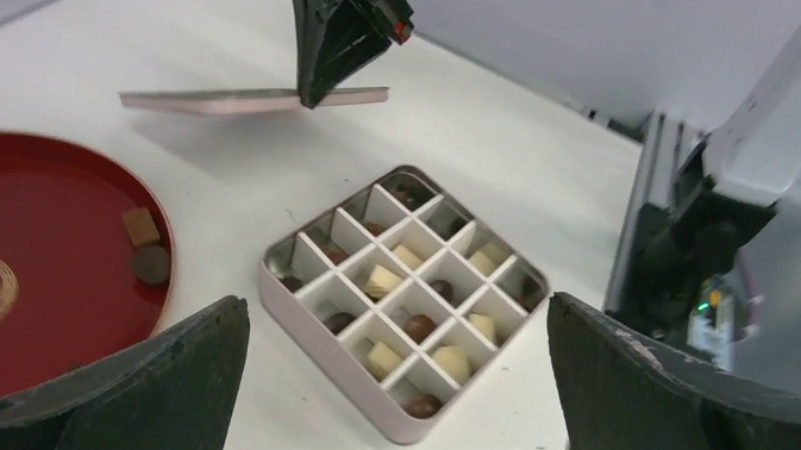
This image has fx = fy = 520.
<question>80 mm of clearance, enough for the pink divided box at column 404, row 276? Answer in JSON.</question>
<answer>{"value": false}</answer>
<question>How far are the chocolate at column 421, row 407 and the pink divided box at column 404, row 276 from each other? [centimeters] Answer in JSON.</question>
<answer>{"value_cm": 10.3}</answer>
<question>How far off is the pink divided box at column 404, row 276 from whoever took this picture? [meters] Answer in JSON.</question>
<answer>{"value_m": 0.419}</answer>
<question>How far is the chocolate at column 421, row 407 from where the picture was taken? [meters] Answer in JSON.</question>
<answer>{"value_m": 0.377}</answer>
